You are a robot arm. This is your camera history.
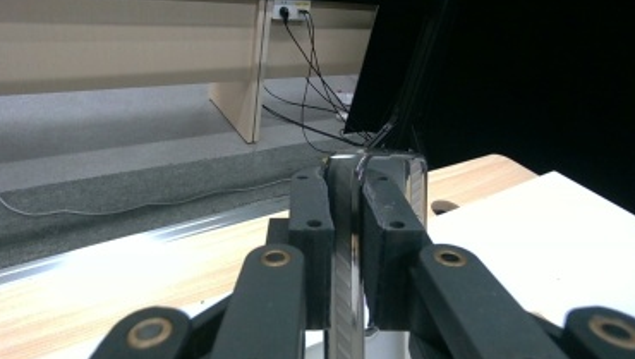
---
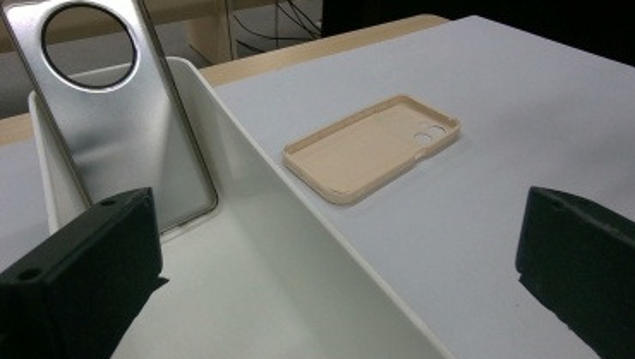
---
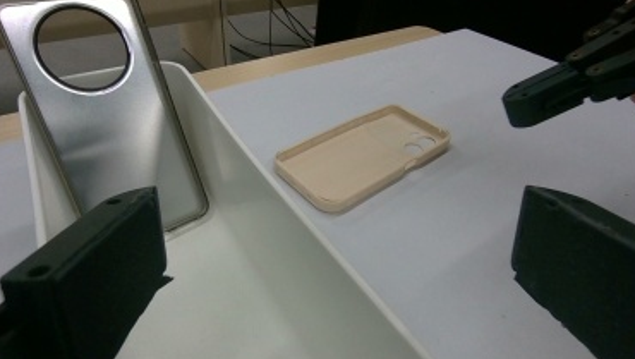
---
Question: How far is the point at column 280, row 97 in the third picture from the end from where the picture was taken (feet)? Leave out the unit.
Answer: 7.5

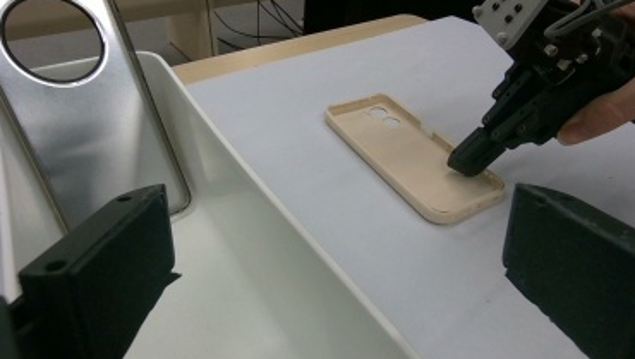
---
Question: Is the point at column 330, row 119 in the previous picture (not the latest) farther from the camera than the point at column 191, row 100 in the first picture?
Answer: No.

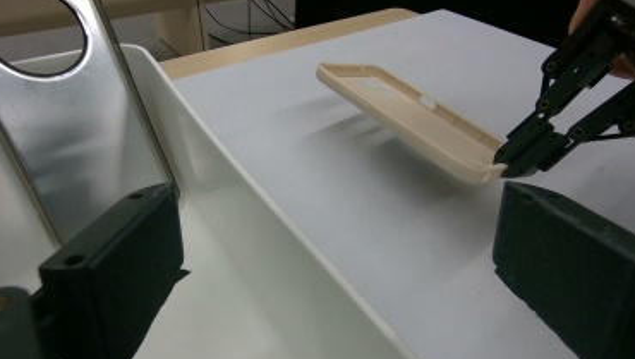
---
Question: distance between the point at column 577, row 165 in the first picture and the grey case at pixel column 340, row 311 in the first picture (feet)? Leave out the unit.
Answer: 4.2

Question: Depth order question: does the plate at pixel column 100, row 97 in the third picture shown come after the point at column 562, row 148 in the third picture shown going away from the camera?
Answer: No.

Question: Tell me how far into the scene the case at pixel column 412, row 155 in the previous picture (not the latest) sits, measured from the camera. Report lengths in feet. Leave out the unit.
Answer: 1.1

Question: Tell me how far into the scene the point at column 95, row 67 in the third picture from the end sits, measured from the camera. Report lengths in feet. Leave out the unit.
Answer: 6.2

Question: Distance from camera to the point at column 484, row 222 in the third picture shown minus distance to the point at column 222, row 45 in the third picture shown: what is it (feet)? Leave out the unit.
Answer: -4.7

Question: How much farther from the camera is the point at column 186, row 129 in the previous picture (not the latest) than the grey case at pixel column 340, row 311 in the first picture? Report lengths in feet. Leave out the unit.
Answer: 0.4

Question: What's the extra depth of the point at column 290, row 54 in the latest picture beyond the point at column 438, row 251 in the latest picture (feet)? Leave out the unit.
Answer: 0.7

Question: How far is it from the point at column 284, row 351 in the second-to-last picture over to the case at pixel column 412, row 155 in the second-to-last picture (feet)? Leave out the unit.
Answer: 0.7

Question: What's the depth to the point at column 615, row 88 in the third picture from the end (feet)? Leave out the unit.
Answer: 0.7

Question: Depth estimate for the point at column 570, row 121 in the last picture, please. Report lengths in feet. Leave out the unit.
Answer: 1.3

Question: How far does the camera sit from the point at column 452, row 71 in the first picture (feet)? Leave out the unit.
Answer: 4.5

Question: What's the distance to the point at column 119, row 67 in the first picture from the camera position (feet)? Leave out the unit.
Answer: 4.4

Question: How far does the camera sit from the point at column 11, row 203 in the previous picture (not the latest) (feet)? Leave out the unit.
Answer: 0.5

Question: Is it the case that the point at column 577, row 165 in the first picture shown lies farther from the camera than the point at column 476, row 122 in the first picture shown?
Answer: No.

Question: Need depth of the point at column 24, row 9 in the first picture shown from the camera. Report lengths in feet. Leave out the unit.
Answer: 3.6

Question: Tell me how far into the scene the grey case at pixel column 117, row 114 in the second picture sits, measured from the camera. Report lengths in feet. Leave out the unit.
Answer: 0.8

